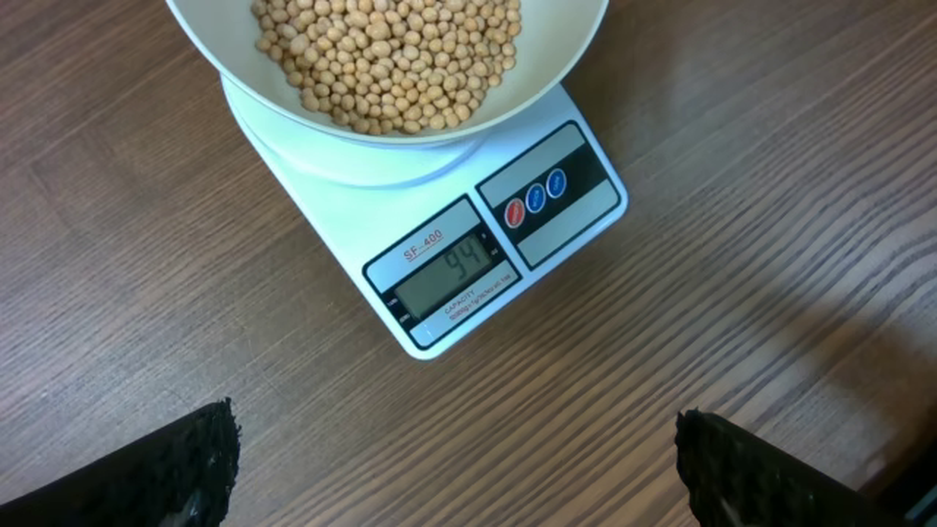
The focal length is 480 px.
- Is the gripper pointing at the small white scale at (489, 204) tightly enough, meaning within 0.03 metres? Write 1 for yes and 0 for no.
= 1
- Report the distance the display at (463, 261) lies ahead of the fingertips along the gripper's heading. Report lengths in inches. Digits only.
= 6.1
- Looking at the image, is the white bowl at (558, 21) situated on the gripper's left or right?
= right
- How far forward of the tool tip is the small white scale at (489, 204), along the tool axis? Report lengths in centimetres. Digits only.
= 16.9
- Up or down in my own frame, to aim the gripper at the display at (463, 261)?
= down
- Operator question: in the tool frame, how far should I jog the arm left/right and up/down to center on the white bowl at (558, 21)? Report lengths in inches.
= 1.6 right / 3.0 up
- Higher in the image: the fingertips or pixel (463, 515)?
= the fingertips
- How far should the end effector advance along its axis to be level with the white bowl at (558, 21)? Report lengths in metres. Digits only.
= 0.164
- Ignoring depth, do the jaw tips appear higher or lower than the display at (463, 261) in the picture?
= lower
